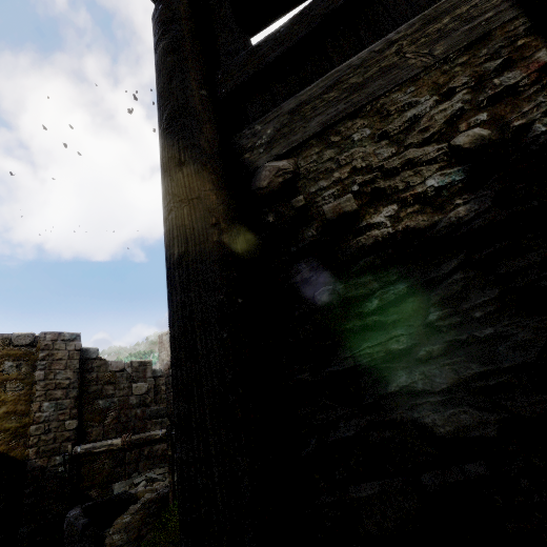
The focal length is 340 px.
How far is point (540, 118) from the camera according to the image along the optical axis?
1.64 meters

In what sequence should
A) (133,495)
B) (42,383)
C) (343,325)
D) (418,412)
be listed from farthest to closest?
(42,383) → (133,495) → (343,325) → (418,412)

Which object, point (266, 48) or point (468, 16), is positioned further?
point (266, 48)

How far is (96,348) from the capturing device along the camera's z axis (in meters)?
13.3

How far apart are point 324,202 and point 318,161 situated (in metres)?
0.32

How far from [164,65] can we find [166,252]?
5.99 feet

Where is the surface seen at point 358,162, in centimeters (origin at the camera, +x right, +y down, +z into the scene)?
(53, -70, 207)

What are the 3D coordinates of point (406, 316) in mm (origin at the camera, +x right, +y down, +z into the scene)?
(669, 208, 1693)

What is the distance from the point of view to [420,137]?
6.27 feet

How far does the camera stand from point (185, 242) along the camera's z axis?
2.06m

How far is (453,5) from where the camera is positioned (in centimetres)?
200

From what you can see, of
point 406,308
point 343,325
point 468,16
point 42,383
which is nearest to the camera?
point 406,308

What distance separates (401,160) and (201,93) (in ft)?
5.72

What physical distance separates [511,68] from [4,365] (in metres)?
14.4

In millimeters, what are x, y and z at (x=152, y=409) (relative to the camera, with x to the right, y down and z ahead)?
(-4936, 5514, 14010)

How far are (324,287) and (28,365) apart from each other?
13.4m

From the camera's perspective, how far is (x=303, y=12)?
2.53 meters

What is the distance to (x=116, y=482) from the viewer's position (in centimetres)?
1225

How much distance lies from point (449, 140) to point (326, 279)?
1025 millimetres

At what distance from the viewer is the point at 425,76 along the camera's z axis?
1990mm

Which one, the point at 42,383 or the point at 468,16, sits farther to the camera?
the point at 42,383

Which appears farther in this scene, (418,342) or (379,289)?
(379,289)

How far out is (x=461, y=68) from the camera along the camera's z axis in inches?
74.7
